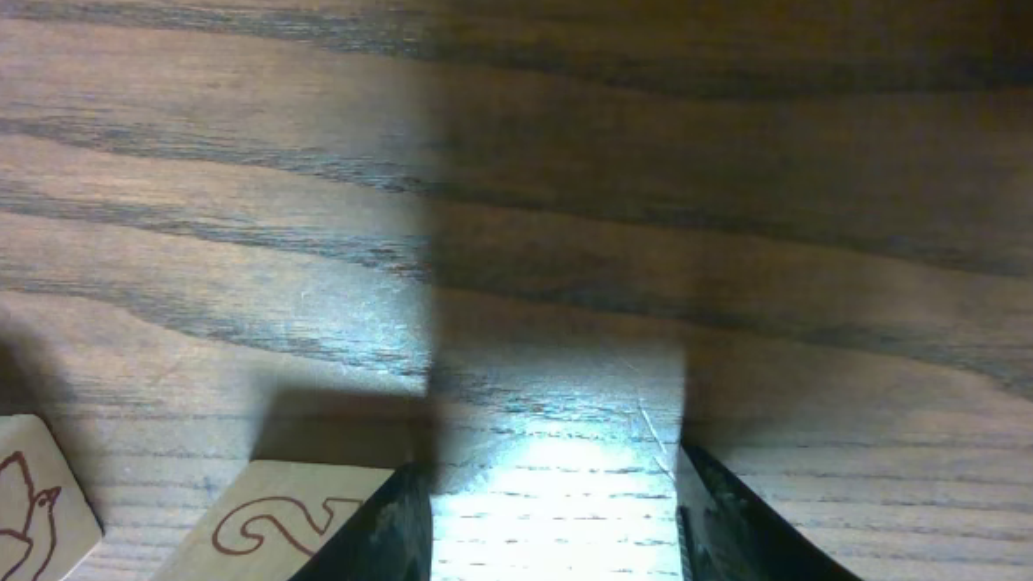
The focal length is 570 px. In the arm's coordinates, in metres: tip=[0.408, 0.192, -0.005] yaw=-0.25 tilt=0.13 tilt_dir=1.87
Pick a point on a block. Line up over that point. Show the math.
Block: pixel (42, 534)
Where the gripper would land: (538, 490)
Error right in the picture ≈ -0.086 m
Error up in the picture ≈ -0.008 m
Picture right, in the arm's axes = (cos(yaw), sin(yaw)) = (cos(-0.25), sin(-0.25)) = (0.969, -0.247)
Picture up, in the arm's axes = (-sin(yaw), cos(yaw)) = (0.247, 0.969)
Move = error right × picture right + error up × picture up = -0.086 × (0.969, -0.247) + (-0.008) × (0.247, 0.969) = (-0.085, 0.013) m
Goal = tip + move = (0.408, 0.192) + (-0.085, 0.013) = (0.323, 0.205) m
Length of the move = √((-0.085)² + 0.013²) = 0.086 m
Already lined up (within 0.02 m)? 0.086 ≥ 0.02, so no
